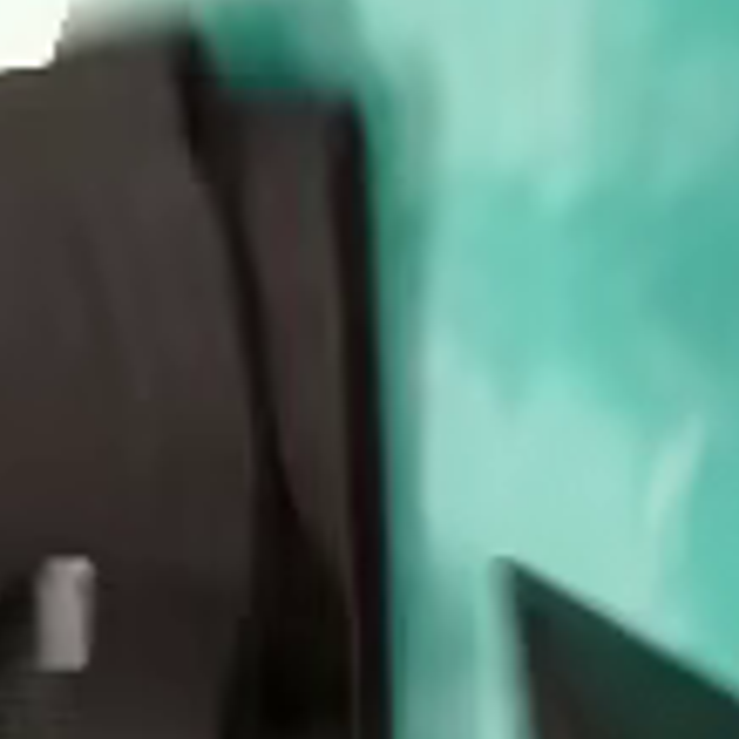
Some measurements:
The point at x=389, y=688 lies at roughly 26cm from the camera.
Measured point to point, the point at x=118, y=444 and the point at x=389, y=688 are 6cm apart.
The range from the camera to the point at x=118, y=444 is 25cm.
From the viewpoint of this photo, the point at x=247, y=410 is 25cm away.
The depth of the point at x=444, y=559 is 25cm.
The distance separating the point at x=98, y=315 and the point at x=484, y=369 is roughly 6cm.
